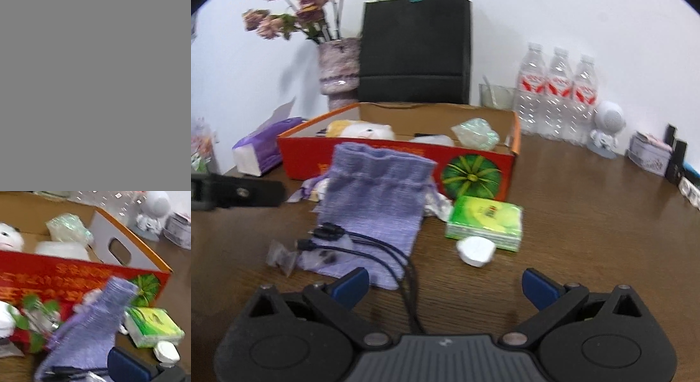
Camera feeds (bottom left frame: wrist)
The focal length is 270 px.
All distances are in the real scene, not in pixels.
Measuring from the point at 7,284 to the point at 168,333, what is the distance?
18.6cm

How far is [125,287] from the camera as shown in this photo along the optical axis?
7.78 inches

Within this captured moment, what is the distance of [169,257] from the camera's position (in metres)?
0.640

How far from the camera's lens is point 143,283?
0.310 metres

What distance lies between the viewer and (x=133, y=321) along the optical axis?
0.986 ft

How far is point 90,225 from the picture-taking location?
0.500m

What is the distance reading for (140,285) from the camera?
310 mm

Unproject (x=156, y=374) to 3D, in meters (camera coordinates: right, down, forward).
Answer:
(0.026, 0.035, 0.107)

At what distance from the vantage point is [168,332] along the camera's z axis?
30.5 cm

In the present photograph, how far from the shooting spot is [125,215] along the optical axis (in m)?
0.692

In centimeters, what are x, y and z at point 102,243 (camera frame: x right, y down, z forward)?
(1.3, -7.1, 45.9)

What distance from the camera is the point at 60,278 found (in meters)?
0.260

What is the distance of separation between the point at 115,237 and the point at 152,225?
0.323 m

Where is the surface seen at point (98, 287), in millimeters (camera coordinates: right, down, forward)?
(3, 1, 286)
